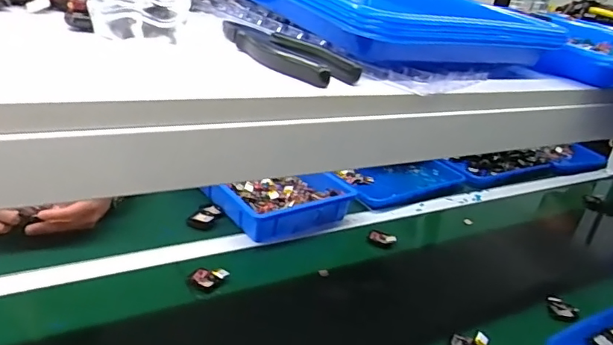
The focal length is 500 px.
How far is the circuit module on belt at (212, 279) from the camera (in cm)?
78.6
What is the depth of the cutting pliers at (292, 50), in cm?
38.2
